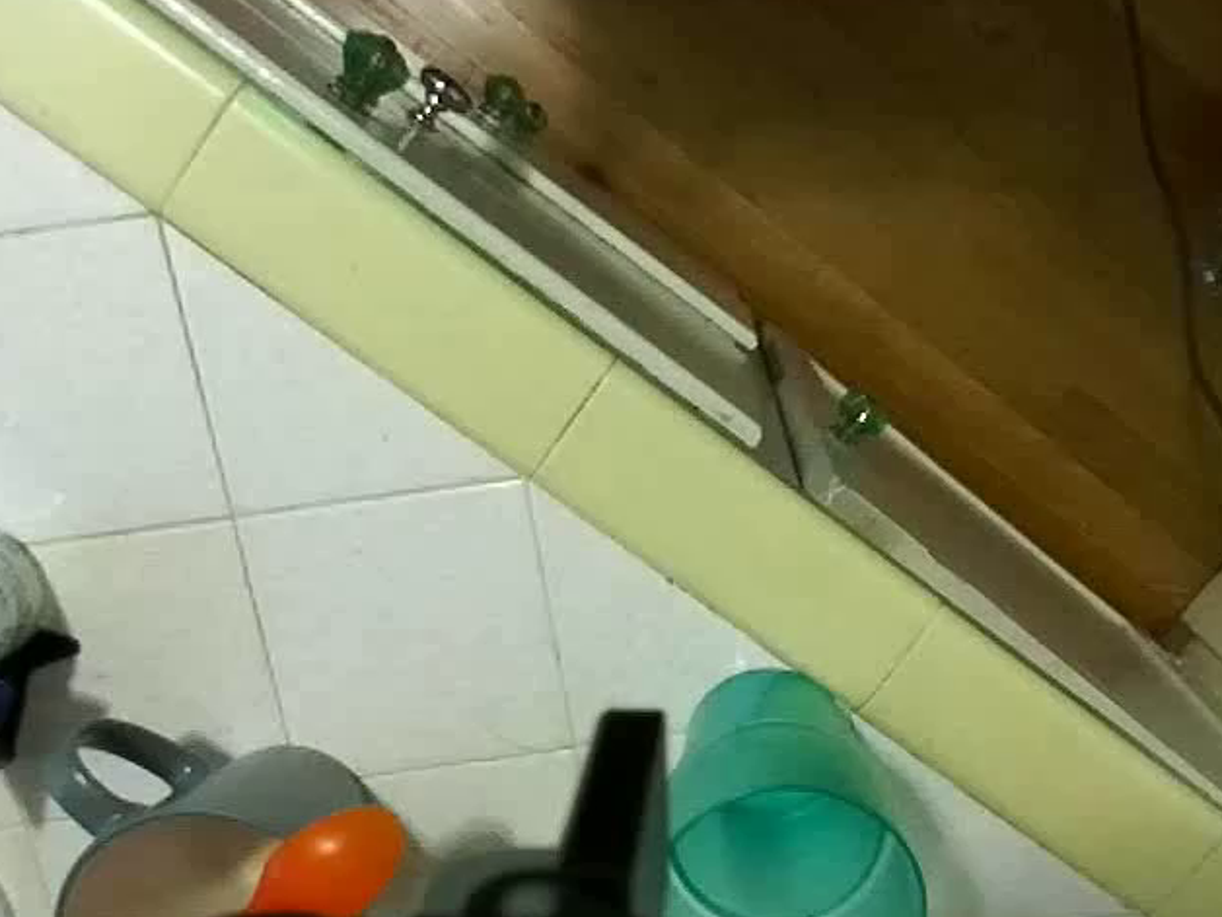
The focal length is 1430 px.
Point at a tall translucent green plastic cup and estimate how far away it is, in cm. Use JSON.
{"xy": [796, 855], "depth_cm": 51.4}
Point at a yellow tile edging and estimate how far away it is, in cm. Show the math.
Position in the image: (738, 536)
Opposite edges: (634, 554), (720, 434)
Apparent span = √((720 - 634)² + (554 - 434)²) = 148 px
Actual span ≈ 5.6 cm
Distance from the camera = focal length · actual span / apparent span = 1430 · 5.6 / 148 = 54.1 cm
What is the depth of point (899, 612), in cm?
54.7
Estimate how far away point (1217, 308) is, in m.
1.426
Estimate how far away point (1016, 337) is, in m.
1.431
